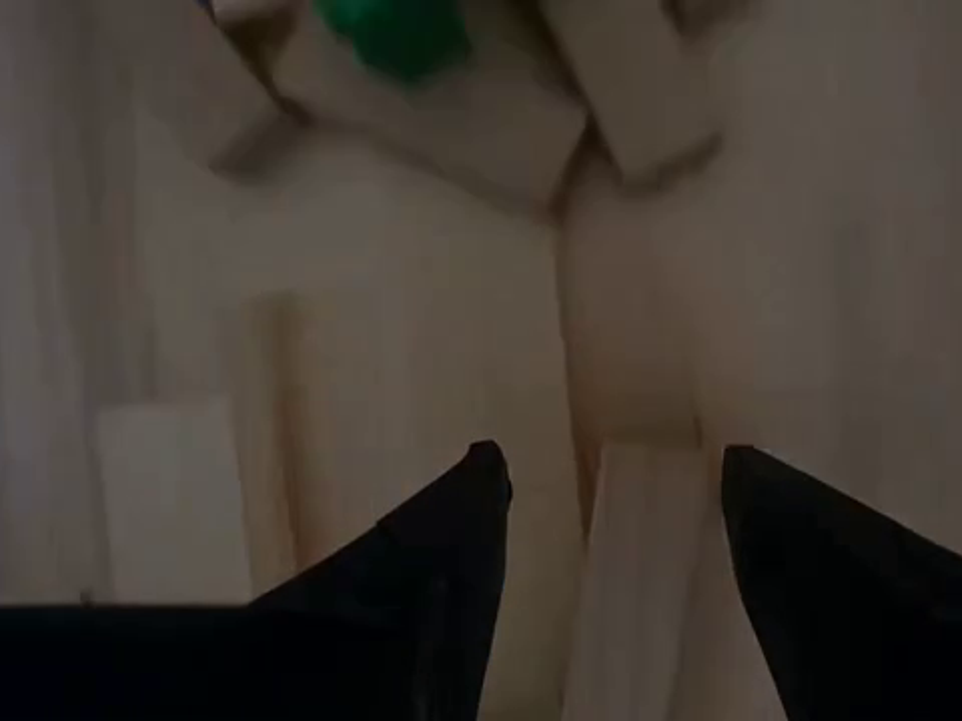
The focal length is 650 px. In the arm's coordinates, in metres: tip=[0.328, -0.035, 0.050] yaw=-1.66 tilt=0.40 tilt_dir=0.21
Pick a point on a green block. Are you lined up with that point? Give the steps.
Green block: pixel (407, 33)
Going straight down, the gripper lands at: (634, 448)
Offset right in the image ≈ -0.045 m
Offset up in the image ≈ 0.090 m
Image right, in the arm's axes = (cos(yaw), sin(yaw)) = (cos(-1.66), sin(-1.66)) = (-0.089, -0.996)
Image up, in the arm's axes = (-sin(yaw), cos(yaw)) = (0.996, -0.089)
Move = offset right * image right + offset up * image up = -0.045 * (-0.089, -0.996) + 0.090 * (0.996, -0.089) = (0.094, 0.037) m
New position = tip + move = (0.328, -0.035) + (0.094, 0.037) = (0.422, 0.002) m
Distance to move = sqrt(0.094^2 + 0.037^2) = 0.101 m
Lined up (within 0.02 m)? 0.101 >= 0.02, so no
